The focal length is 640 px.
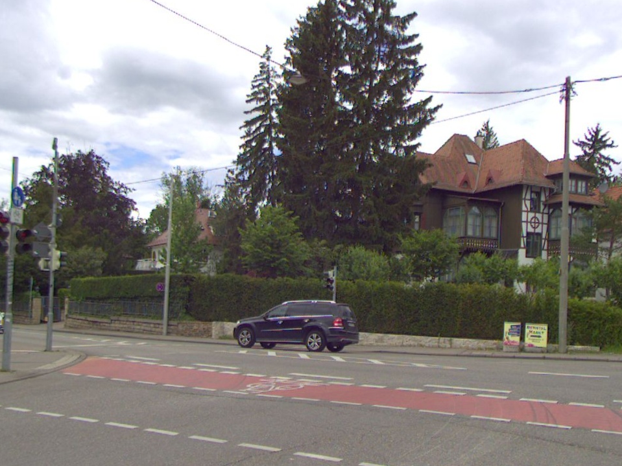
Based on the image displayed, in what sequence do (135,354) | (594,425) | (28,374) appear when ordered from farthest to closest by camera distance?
(135,354)
(28,374)
(594,425)

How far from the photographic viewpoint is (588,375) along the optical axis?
43.3 feet

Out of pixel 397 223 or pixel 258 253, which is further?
pixel 397 223

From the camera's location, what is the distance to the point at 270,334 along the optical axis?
79.8 feet

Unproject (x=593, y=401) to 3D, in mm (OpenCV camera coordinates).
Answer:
(4131, 2388, 9460)

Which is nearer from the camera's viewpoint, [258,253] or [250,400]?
[250,400]

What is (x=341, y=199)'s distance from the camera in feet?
136

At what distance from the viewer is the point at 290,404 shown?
8.43 meters

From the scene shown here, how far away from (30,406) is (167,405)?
6.21ft

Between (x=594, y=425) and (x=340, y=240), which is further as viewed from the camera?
(x=340, y=240)

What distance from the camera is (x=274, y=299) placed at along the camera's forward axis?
103 feet

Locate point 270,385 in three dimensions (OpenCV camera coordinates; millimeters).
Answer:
(-685, 2476, 10551)

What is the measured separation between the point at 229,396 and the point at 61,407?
92.8 inches

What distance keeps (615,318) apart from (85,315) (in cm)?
3038

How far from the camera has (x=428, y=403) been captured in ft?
29.5

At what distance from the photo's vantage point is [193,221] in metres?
59.7

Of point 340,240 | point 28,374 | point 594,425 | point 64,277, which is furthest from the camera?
point 64,277

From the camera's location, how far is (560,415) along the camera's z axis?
8.17 metres

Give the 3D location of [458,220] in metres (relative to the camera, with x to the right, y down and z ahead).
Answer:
(11.93, -0.93, 53.53)

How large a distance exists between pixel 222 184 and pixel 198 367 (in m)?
47.7

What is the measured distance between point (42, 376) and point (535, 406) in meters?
8.42

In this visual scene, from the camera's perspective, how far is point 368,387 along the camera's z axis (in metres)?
10.4

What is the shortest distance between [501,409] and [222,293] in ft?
84.1
